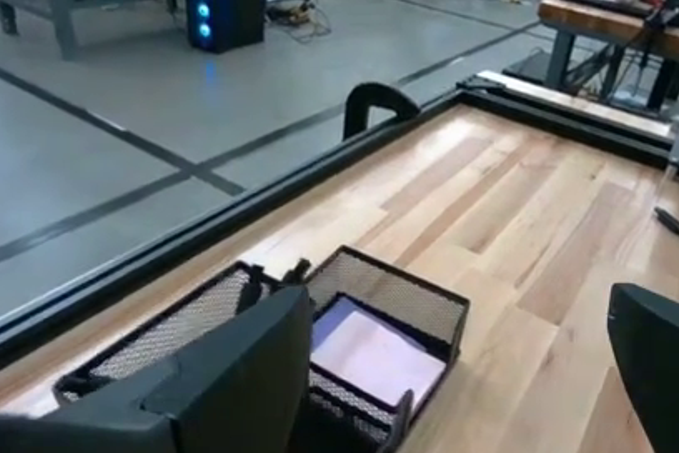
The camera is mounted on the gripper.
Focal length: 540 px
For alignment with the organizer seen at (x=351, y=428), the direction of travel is left.
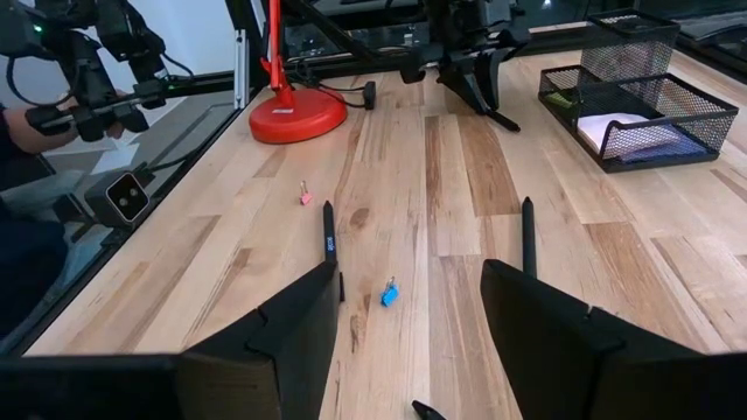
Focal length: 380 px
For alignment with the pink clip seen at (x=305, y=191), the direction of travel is left.
